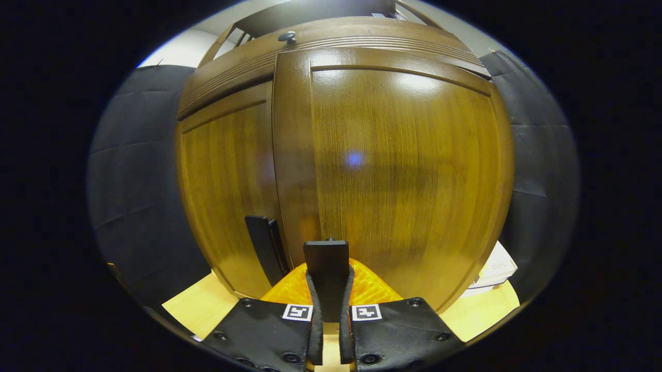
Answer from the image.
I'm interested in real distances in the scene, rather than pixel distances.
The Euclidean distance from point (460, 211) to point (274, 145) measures 18.0cm.
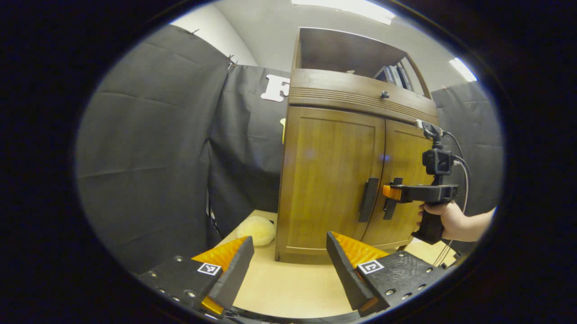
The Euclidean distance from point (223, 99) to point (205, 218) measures 98.8cm.
